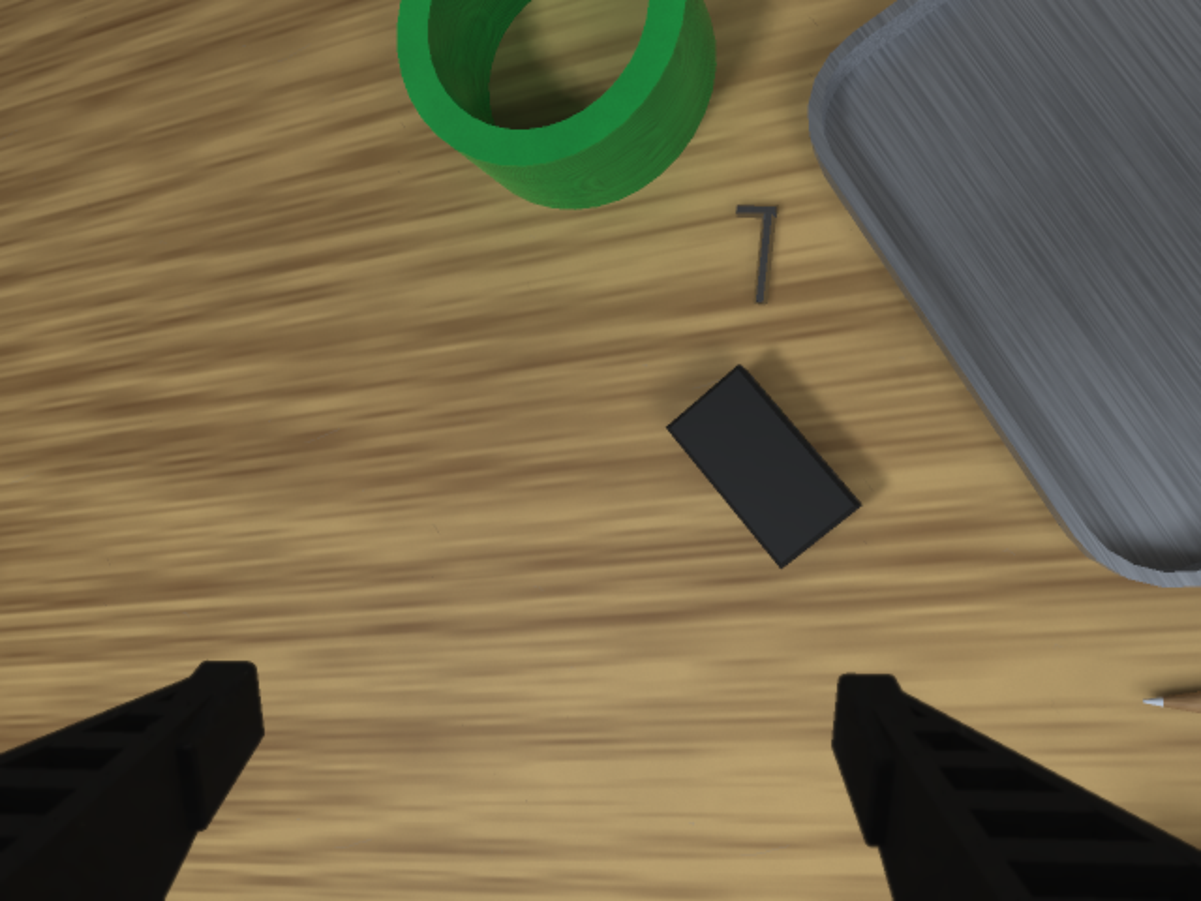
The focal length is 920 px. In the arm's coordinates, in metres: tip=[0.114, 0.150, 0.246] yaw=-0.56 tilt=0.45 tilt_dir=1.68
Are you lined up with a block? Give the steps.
Block: pixel (762, 466)
Where the gripper would land: (749, 581)
Error right in the image ≈ 0.007 m
Error up in the image ≈ 0.038 m
Image right, in the arm's axes = (cos(yaw), sin(yaw)) = (cos(-0.56), sin(-0.56)) = (0.847, -0.531)
Image up, in the arm's axes = (-sin(yaw), cos(yaw)) = (0.531, 0.847)
Move = error right × image right + error up × image up = 0.007 × (0.847, -0.531) + 0.038 × (0.531, 0.847) = (0.026, 0.028) m
New position = tip + move = (0.114, 0.150) + (0.026, 0.028) = (0.140, 0.178) m
Distance to move = √(0.026² + 0.028²) = 0.038 m
Lined up (within 0.02 m)? 0.038 ≥ 0.02, so no
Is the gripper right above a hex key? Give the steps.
Hex key: pixel (764, 246)
Where the gripper would land: (749, 581)
Error right in the image ≈ 0.005 m
Error up in the image ≈ 0.113 m
Image right, in the arm's axes = (cos(yaw), sin(yaw)) = (cos(-0.56), sin(-0.56)) = (0.847, -0.531)
Image up, in the arm's axes = (-sin(yaw), cos(yaw)) = (0.531, 0.847)
Move = error right × image right + error up × image up = 0.005 × (0.847, -0.531) + 0.113 × (0.531, 0.847) = (0.064, 0.093) m
New position = tip + move = (0.114, 0.150) + (0.064, 0.093) = (0.178, 0.243) m
Distance to move = √(0.064² + 0.093²) = 0.113 m
Lined up (within 0.02 m)? 0.113 ≥ 0.02, so no
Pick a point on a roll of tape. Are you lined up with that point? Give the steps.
Roll of tape: pixel (582, 145)
Where the gripper would land: (749, 581)
Error right in the image ≈ -0.046 m
Error up in the image ≈ 0.137 m
Image right, in the arm's axes = (cos(yaw), sin(yaw)) = (cos(-0.56), sin(-0.56)) = (0.847, -0.531)
Image up, in the arm's axes = (-sin(yaw), cos(yaw)) = (0.531, 0.847)
Move = error right × image right + error up × image up = -0.046 × (0.847, -0.531) + 0.137 × (0.531, 0.847) = (0.034, 0.140) m
New position = tip + move = (0.114, 0.150) + (0.034, 0.140) = (0.148, 0.290) m
Distance to move = √(0.034² + 0.140²) = 0.144 m
Lined up (within 0.02 m)? 0.144 ≥ 0.02, so no
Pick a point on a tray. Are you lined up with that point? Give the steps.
Tray: pixel (1046, 239)
Where the gripper would land: (749, 581)
Error right in the image ≈ 0.092 m
Error up in the image ≈ 0.110 m
Image right, in the arm's axes = (cos(yaw), sin(yaw)) = (cos(-0.56), sin(-0.56)) = (0.847, -0.531)
Image up, in the arm's axes = (-sin(yaw), cos(yaw)) = (0.531, 0.847)
Move = error right × image right + error up × image up = 0.092 × (0.847, -0.531) + 0.110 × (0.531, 0.847) = (0.136, 0.044) m
New position = tip + move = (0.114, 0.150) + (0.136, 0.044) = (0.250, 0.194) m
Distance to move = √(0.136² + 0.044²) = 0.143 m
Lined up (within 0.02 m)? 0.143 ≥ 0.02, so no
